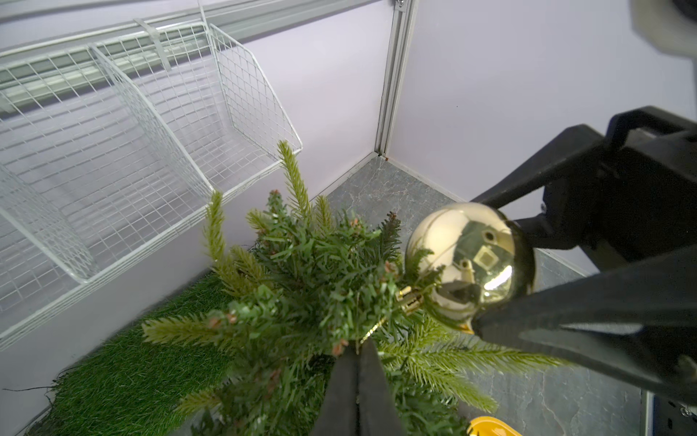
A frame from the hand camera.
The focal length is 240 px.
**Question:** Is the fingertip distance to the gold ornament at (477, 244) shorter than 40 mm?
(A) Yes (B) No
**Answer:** B

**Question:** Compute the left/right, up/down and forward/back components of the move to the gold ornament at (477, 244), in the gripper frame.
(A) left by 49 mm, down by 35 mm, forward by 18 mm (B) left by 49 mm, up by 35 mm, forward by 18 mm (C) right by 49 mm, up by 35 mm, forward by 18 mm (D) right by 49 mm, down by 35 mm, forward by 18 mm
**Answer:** C

